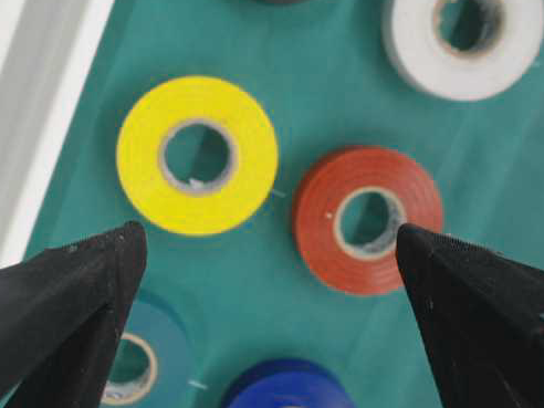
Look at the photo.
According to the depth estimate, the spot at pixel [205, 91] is 327 mm from the camera.
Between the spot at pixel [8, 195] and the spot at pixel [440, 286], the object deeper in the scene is the spot at pixel [8, 195].
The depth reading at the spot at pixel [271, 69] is 348 mm.
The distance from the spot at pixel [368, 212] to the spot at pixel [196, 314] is 104 mm.
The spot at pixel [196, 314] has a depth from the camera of 365 mm.
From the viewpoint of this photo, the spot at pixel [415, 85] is 351 mm away.
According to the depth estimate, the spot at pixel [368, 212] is 368 mm from the camera.
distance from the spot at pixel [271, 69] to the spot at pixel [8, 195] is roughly 141 mm
